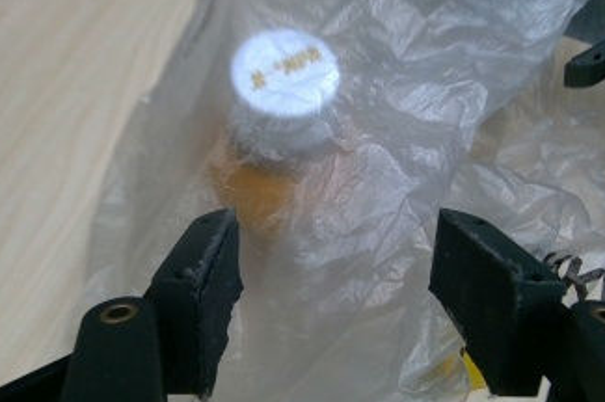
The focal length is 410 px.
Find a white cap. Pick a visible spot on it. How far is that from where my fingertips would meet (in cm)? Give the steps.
Where the fingertips would meet: pixel (335, 240), depth ≈ 11.4 cm
White cap: pixel (283, 66), depth ≈ 10.7 cm
Forward = object depth - fingertip depth = 10.7 - 11.4 = -0.7 cm
Right of the fingertips ≈ -1.4 cm
Down from the fingertips ≈ -4.7 cm
Total distance = √(forward² + right² + down²) = √((-0.7)² + (-1.4)² + (-4.7)²) = 5.0 cm
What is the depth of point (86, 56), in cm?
30.5
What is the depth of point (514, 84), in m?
0.296
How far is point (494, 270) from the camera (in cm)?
7.6
